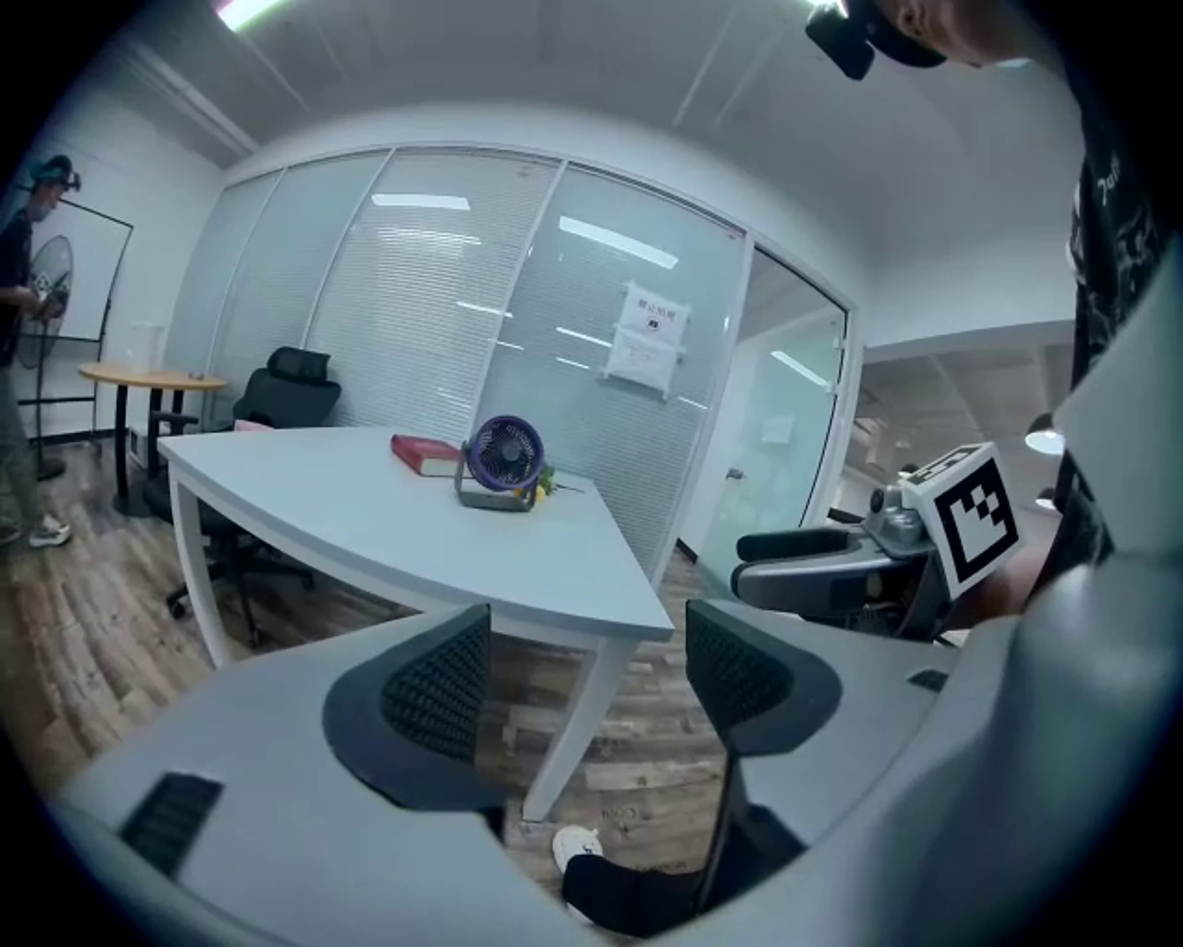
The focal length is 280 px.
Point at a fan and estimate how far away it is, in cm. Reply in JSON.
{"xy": [503, 455], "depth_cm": 54.3}
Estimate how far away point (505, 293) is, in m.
1.153
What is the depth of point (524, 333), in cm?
120.6
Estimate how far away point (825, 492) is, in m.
1.554
